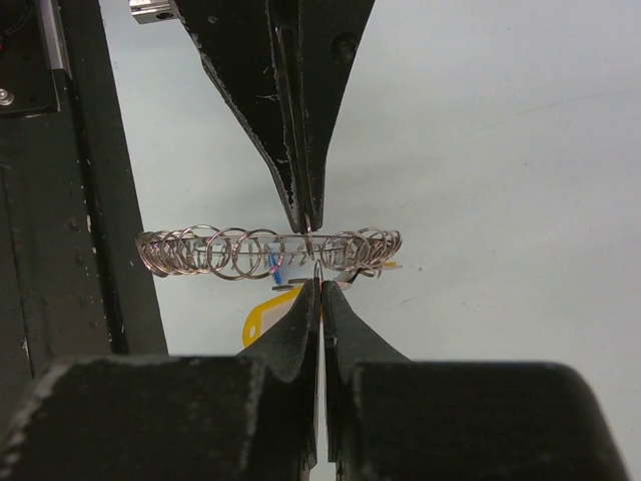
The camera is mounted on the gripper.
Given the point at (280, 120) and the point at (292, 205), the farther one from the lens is the point at (292, 205).
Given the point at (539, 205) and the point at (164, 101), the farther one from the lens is the point at (539, 205).
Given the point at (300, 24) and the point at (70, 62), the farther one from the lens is the point at (70, 62).
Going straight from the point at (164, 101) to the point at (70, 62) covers 4 inches.
